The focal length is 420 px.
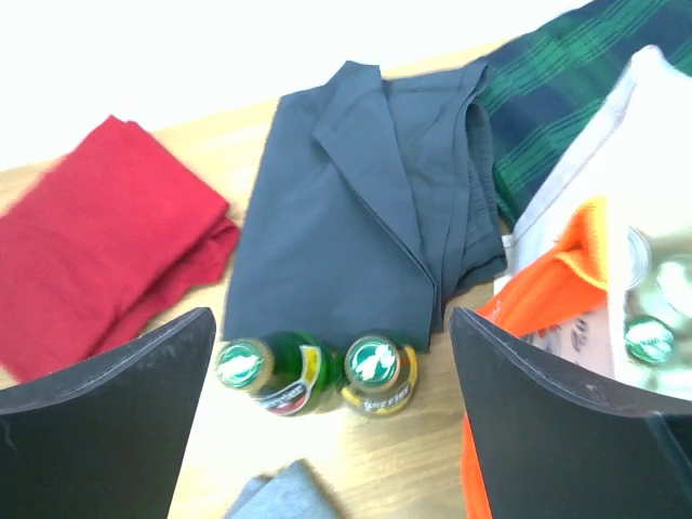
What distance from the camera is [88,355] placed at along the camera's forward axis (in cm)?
40.7

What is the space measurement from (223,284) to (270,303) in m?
0.068

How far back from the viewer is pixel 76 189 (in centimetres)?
46.7

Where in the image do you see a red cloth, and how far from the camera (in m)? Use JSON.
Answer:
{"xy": [103, 270], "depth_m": 0.429}

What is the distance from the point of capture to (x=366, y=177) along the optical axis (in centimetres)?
40.5

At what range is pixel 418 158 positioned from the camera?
15.84 inches

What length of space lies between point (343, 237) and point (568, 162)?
0.213 m

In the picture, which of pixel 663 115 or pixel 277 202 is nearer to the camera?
pixel 663 115

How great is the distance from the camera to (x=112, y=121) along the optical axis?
0.491m

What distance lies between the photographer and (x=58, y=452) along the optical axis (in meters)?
0.071

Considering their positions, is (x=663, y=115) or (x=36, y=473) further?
(x=663, y=115)

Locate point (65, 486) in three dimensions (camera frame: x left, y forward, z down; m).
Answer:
(0.050, 0.073, 0.039)

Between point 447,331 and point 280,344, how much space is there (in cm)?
18.6

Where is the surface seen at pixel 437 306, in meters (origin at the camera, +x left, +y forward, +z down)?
(-0.077, 0.371, 0.037)

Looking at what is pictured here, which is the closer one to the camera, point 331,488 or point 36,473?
point 36,473

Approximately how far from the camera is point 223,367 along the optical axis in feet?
0.731

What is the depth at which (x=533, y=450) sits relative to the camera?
8.5cm

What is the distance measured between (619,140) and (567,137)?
233 mm
